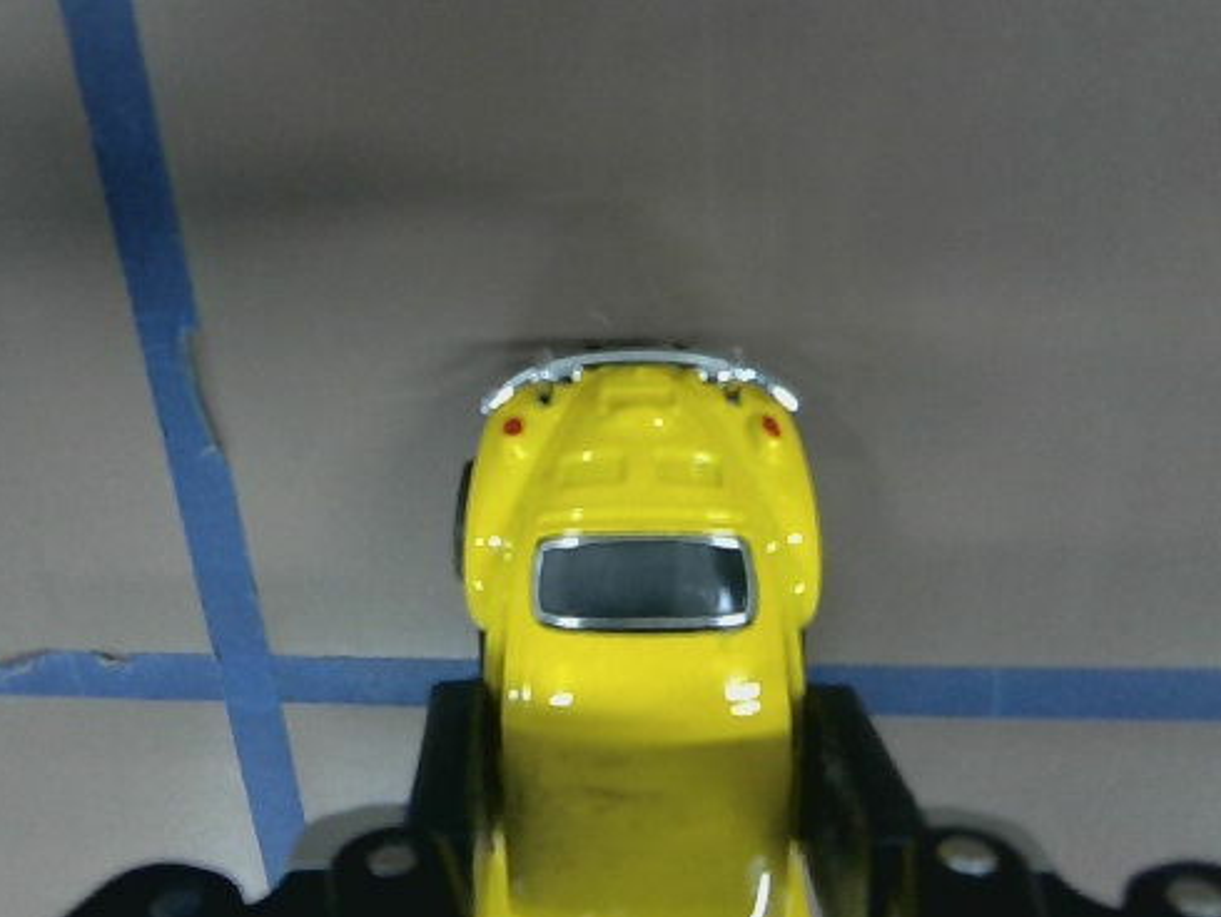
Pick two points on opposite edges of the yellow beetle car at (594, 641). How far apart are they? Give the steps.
Physical span ≈ 3.9 cm
Edges: (482, 641), (801, 641)
Span in pixels = 801 − 482 = 319 px
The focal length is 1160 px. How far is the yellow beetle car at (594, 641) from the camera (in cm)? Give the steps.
Distance from the camera = focal length × physical span / span in pixels = 1160 × 3.9 / 319 = 14.2 cm
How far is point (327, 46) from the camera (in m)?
0.15
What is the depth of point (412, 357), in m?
0.17
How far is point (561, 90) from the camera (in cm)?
15.2
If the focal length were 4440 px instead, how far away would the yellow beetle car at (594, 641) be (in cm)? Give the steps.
Distance from the camera = focal length × physical span / span in pixels = 4440 × 3.9 / 319 = 54.3 cm
